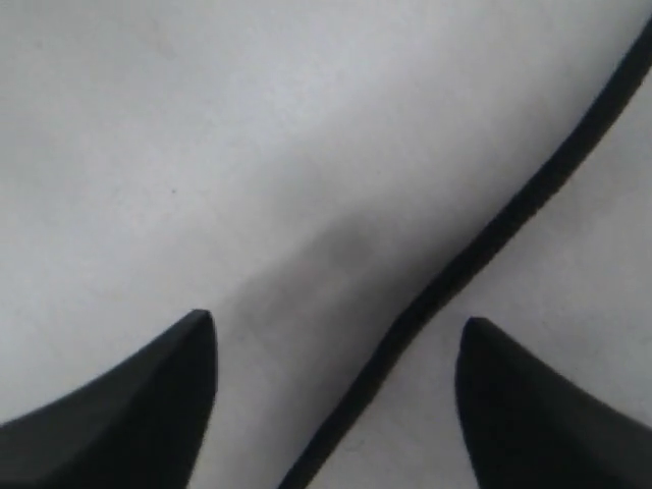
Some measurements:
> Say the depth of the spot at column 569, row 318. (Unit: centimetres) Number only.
13
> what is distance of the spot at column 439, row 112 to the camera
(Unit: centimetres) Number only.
13
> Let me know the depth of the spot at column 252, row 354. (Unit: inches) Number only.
6
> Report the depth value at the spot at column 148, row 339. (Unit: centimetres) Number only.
14
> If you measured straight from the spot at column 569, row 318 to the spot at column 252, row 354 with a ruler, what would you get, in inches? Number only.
3
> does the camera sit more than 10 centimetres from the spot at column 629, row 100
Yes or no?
Yes.
